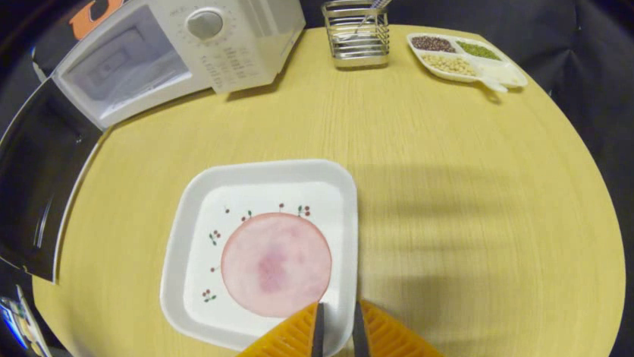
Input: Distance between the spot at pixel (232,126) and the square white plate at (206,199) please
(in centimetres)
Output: 10.9 cm.
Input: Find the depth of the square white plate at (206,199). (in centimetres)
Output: 19.9 cm.
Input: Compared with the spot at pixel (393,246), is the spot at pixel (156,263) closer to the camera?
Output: No.
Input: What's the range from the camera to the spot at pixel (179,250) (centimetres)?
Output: 16.6 cm.
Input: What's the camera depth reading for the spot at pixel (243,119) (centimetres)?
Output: 26.6 cm.
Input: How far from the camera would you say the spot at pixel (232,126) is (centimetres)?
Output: 26.4 cm.
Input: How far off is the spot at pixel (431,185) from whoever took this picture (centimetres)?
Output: 17.2 cm.
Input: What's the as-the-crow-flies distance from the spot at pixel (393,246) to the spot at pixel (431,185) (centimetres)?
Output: 6.3 cm.
